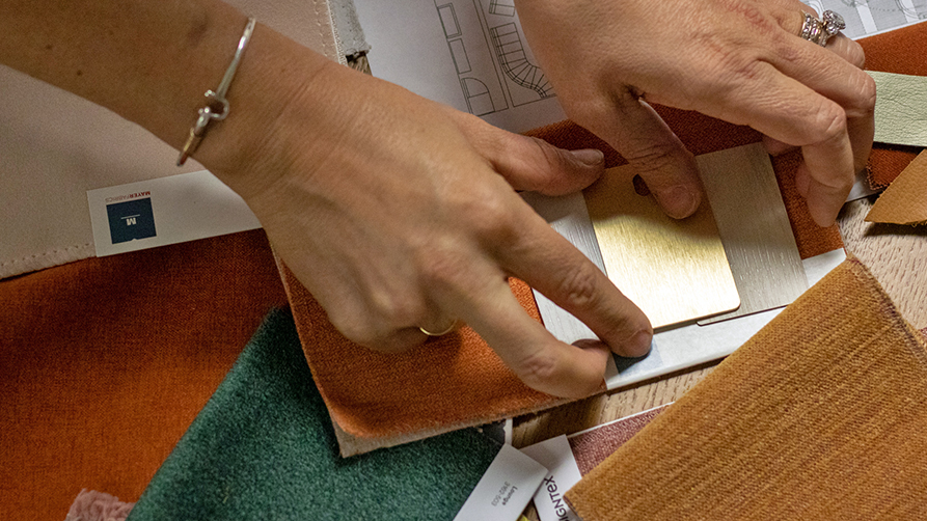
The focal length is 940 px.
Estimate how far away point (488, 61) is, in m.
0.42
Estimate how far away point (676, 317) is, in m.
0.37
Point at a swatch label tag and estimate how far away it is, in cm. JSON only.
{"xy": [165, 213], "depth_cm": 38.8}
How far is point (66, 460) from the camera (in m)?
0.39
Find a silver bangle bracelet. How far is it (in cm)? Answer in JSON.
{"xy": [216, 98], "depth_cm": 31.8}
